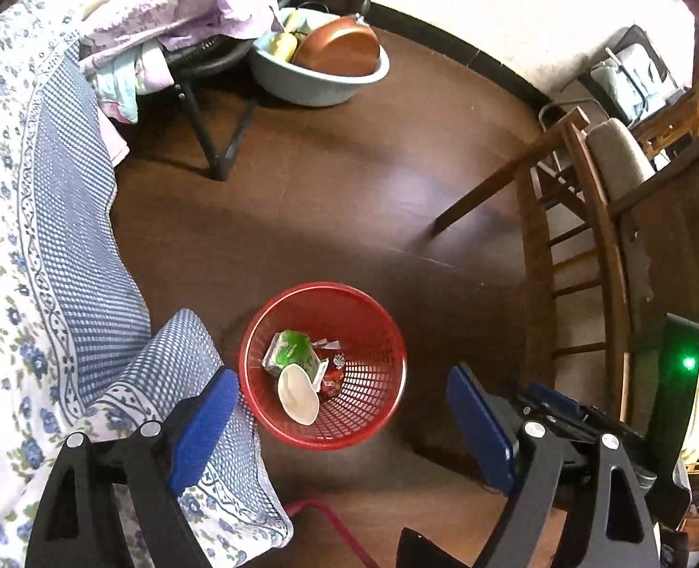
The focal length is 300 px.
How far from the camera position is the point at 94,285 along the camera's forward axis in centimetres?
19.0

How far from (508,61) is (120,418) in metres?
1.637

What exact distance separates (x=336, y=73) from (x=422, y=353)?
0.668 meters

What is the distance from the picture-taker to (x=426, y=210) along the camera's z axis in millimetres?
693

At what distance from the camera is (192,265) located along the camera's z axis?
0.491 m

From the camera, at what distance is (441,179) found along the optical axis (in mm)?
744

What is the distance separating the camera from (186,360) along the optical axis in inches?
8.55

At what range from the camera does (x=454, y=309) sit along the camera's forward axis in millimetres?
645

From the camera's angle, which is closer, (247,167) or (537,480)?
(537,480)

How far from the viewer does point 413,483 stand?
50.9 cm

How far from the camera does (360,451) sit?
498mm

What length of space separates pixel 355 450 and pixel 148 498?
1.743 ft

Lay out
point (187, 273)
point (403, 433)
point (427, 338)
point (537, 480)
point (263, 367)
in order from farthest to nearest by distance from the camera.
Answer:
point (427, 338)
point (403, 433)
point (187, 273)
point (263, 367)
point (537, 480)

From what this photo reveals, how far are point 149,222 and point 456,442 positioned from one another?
0.797 meters

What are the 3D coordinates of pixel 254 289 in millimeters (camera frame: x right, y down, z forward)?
(-172, 9, 518)

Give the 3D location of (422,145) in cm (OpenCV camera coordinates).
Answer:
(20.8, -39.2, 75.9)

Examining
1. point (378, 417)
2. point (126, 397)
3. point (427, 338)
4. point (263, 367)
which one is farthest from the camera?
point (427, 338)

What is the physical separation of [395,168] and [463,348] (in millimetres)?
464

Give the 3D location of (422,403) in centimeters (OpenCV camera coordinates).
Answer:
(15.1, 24.6, 56.3)

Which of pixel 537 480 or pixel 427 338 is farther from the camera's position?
pixel 427 338

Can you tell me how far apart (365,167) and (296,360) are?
481 mm

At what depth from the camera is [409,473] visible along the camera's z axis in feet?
1.684
